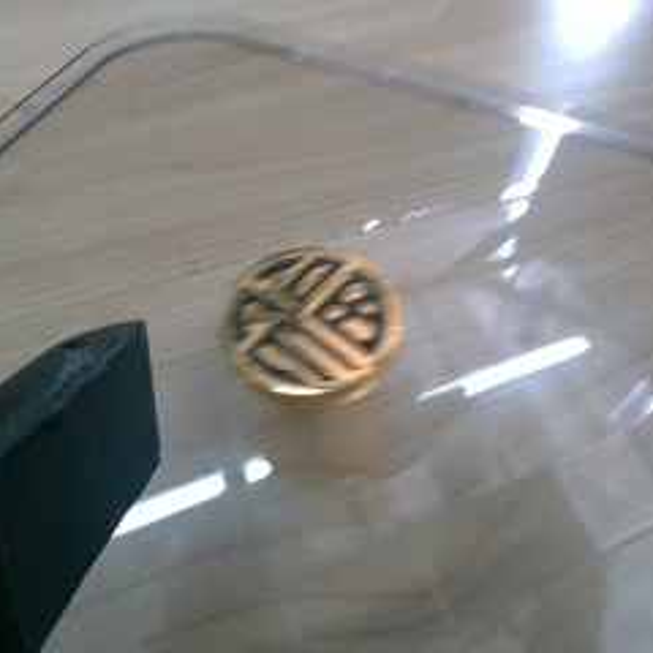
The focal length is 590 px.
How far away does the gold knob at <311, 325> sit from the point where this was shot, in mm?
108 mm.

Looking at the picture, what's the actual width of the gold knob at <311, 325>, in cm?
3.2 cm.

